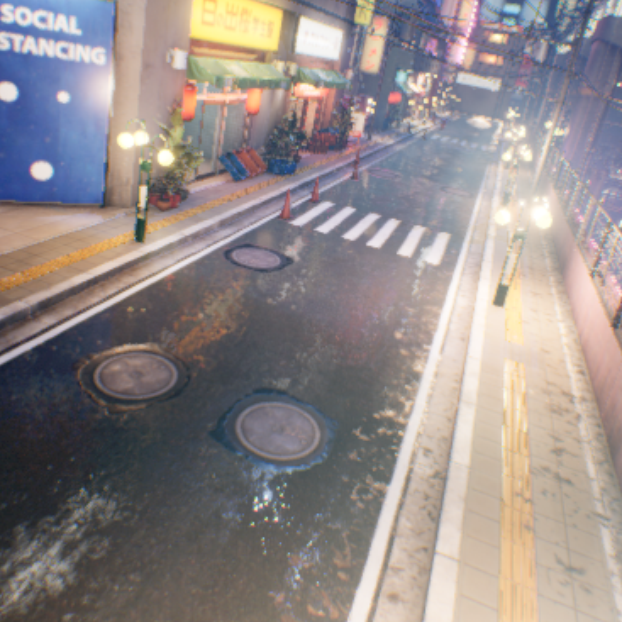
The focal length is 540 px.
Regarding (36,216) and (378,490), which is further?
(36,216)

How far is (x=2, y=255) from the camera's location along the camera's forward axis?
9.41 meters

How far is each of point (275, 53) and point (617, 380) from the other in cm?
1474

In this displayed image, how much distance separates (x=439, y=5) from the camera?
4961cm

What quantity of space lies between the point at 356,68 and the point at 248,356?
2924 cm

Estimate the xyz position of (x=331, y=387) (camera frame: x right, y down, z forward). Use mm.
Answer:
(302, 1033, 7999)

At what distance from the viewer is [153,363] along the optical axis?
7764 mm

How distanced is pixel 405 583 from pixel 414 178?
65.9 feet

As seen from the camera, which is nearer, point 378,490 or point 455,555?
point 455,555

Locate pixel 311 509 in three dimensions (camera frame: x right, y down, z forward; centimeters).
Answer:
(1, 200, 599)

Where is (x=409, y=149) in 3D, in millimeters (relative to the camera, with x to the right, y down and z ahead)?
(5893, -9713, 31201)

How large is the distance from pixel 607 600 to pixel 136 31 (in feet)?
39.6

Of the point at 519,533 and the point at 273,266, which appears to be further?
the point at 273,266

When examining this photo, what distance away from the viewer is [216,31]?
44.7ft

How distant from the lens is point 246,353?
27.6 feet

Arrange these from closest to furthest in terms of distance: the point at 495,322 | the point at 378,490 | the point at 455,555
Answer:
the point at 455,555 → the point at 378,490 → the point at 495,322

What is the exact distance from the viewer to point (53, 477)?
5788 mm

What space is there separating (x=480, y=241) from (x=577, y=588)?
11919 mm

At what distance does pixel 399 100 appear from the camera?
3879 centimetres

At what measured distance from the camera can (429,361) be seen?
30.0ft

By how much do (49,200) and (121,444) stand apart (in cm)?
753

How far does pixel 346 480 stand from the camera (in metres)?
6.44

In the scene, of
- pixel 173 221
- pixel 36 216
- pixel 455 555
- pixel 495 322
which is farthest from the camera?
pixel 173 221
